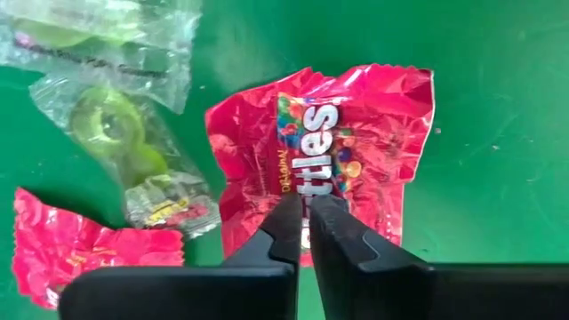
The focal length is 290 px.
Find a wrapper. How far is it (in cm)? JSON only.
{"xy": [182, 200], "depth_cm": 12.2}
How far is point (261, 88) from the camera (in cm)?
9.8
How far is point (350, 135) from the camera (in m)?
0.096
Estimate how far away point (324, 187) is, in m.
0.100
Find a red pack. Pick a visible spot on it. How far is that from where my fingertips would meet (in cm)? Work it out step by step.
Where the fingertips would meet: at (310, 206), depth: about 10.9 cm
Red pack: at (316, 134), depth: about 9.7 cm
Ahead = object depth - fingertip depth = 9.7 - 10.9 = -1.2 cm
Right of the fingertips: about 0.1 cm
Down from the fingertips: about -2.6 cm
Total distance = sqrt(ahead^2 + right^2 + down^2) = sqrt((-1.2)^2 + 0.1^2 + (-2.6)^2) = 2.9 cm
